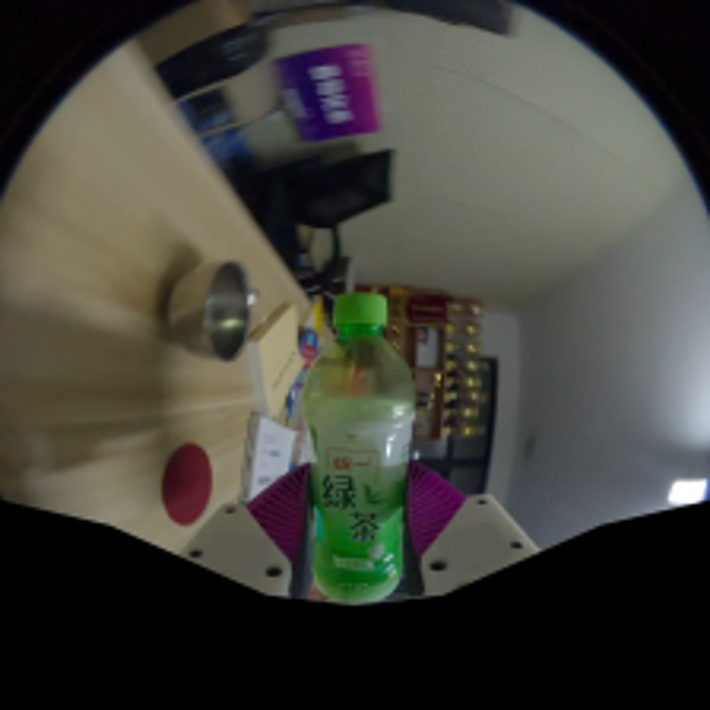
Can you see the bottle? Yes
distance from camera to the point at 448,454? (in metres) ~3.52 m
